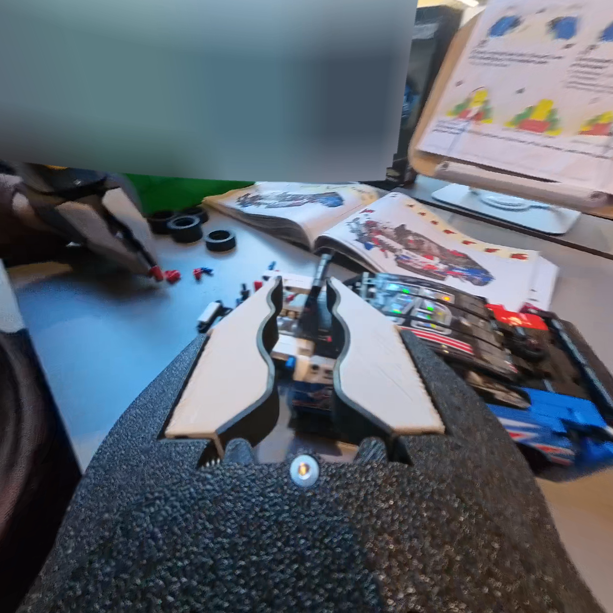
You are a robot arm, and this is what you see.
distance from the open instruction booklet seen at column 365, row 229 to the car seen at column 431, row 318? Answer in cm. Approx. 20.2 centimeters.
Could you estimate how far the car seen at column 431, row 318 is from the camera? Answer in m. Approx. 0.168 meters.
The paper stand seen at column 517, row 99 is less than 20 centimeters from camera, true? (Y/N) N.
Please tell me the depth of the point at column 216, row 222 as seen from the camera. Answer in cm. Approx. 41.8 centimeters.
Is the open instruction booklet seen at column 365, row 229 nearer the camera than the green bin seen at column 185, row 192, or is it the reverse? The open instruction booklet.
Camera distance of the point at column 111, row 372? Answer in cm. Approx. 21.2 centimeters.
